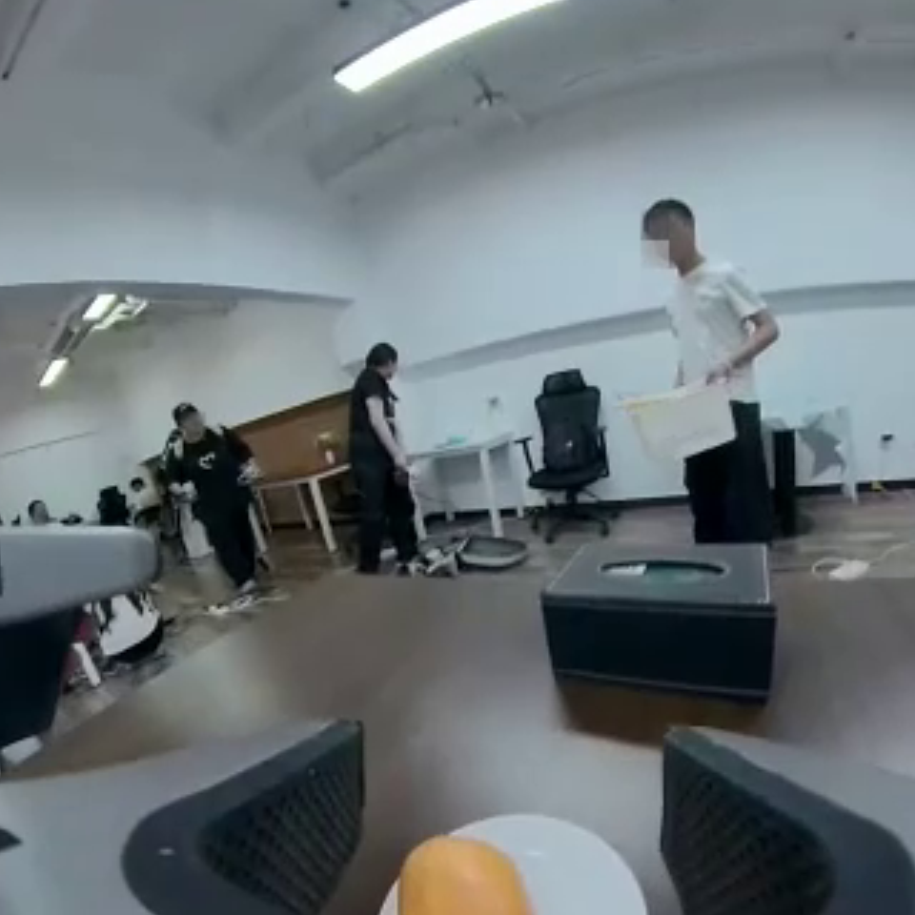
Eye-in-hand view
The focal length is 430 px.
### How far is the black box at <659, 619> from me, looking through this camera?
36.3 centimetres

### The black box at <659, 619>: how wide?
13.8 centimetres

